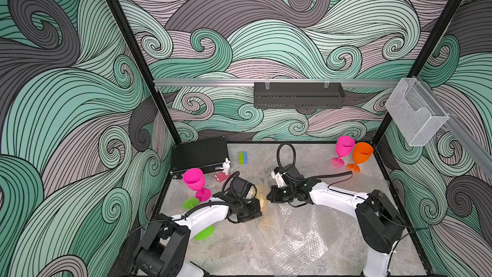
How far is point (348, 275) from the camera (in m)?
0.78
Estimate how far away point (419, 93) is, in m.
0.88
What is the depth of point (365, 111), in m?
1.12
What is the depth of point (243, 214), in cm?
76.1
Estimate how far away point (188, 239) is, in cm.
46.5
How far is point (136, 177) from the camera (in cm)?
89.0
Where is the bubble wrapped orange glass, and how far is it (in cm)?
(362, 152), 97.9 cm
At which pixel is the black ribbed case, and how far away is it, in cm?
(209, 153), 119.7 cm
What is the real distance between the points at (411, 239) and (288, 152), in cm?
70.0
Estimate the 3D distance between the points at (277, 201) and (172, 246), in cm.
44.0
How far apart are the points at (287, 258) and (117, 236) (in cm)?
65.5
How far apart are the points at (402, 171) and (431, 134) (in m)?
0.30
